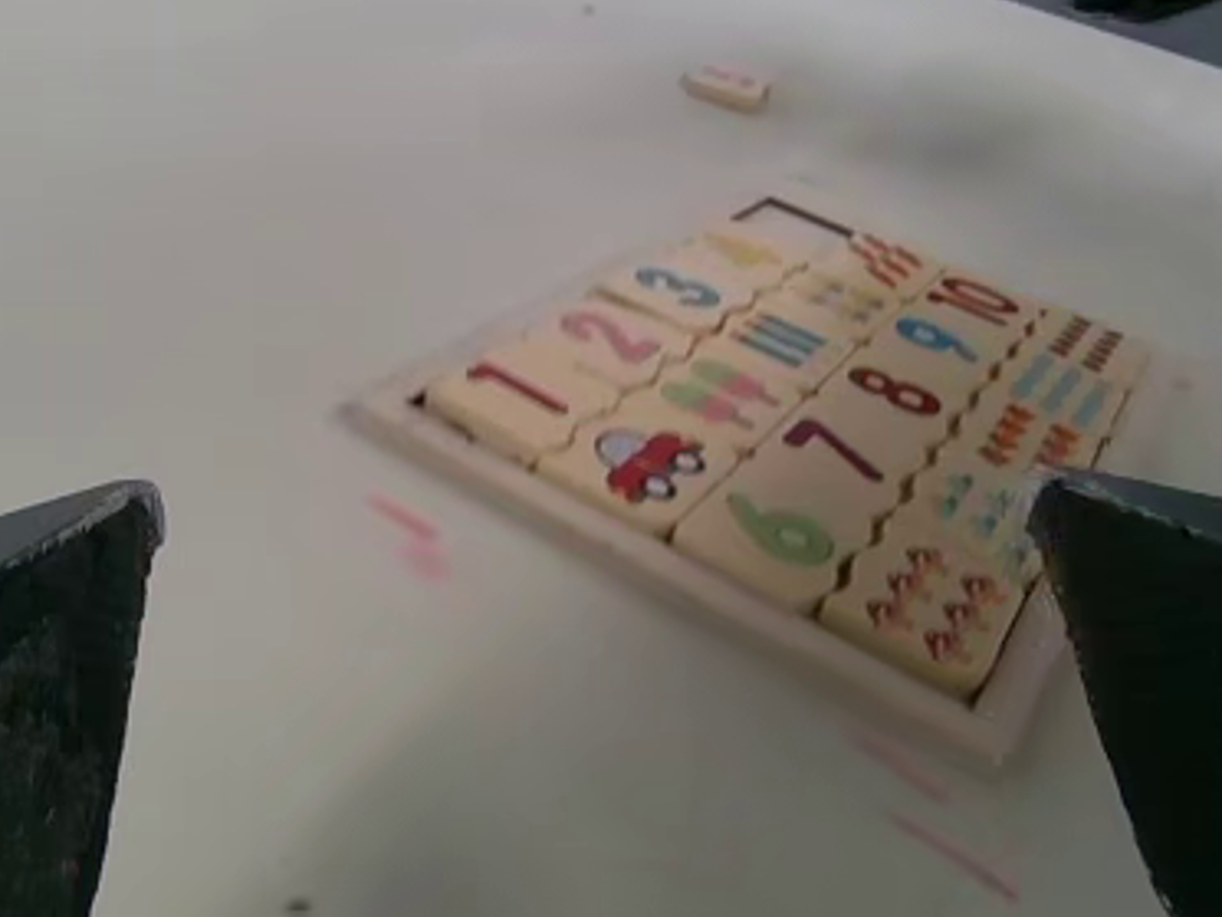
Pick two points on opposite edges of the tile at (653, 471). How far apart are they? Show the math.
Real size ≈ 2.7 cm
Endpoints: (579, 427), (701, 499)
Size in pixels = √((701 - 579)² + (499 - 427)²) = 142 px
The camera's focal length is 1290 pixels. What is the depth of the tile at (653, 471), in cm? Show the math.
Depth = focal length · real size / size in pixels = 1290 · 2.7 / 142 = 24.5 cm
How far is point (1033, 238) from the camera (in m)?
0.413
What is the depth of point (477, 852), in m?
0.162
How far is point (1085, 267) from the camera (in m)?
0.400
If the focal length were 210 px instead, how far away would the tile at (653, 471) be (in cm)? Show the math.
Depth = focal length · real size / size in pixels = 210 · 2.7 / 142 = 4.0 cm
